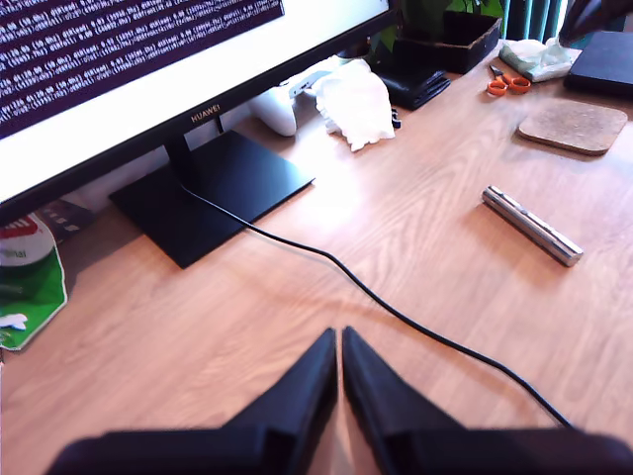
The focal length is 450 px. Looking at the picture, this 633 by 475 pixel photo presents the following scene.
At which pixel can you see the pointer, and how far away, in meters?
[530,225], 0.404 meters

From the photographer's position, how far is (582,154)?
0.493 metres

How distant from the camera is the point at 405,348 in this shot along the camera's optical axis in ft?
1.150

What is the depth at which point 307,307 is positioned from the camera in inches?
15.47

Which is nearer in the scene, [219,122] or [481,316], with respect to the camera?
[481,316]

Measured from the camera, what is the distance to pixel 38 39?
1.052ft

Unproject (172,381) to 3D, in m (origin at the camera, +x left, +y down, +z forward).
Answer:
(0.124, 0.108, 0.358)

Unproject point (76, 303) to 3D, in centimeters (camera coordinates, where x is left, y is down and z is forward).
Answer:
(24.4, 5.5, 43.7)

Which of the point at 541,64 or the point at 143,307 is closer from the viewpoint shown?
the point at 143,307

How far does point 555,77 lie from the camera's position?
0.613 m

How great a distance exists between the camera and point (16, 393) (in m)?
0.370

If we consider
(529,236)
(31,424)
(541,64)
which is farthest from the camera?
(541,64)

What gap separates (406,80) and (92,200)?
43.8 cm

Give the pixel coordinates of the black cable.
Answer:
(396, 312)

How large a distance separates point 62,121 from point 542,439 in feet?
1.313

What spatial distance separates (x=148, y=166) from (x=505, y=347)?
472 millimetres

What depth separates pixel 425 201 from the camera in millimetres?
472

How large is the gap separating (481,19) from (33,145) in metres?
0.652

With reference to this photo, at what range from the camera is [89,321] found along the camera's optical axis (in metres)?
0.418

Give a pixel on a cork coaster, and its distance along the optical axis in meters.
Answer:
(573,123), 0.527 meters
